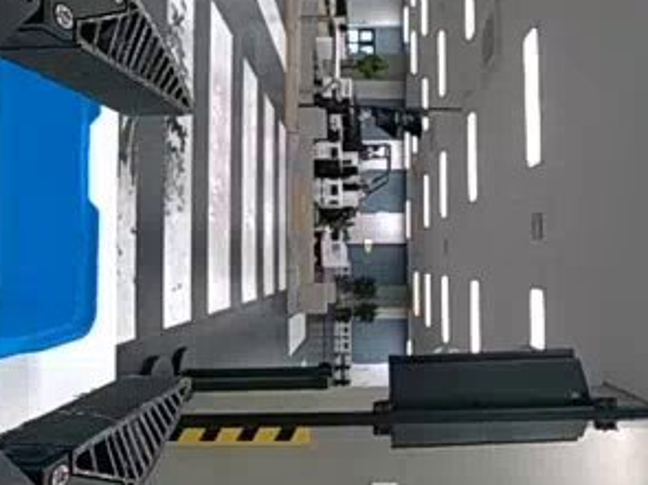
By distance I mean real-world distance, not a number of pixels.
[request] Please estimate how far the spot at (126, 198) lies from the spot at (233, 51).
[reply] roughly 2.27 m
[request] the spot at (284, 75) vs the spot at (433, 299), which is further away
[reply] the spot at (433, 299)
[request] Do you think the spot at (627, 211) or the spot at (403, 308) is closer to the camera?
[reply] the spot at (627, 211)
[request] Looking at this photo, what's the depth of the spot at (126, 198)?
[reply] roughly 2.20 m
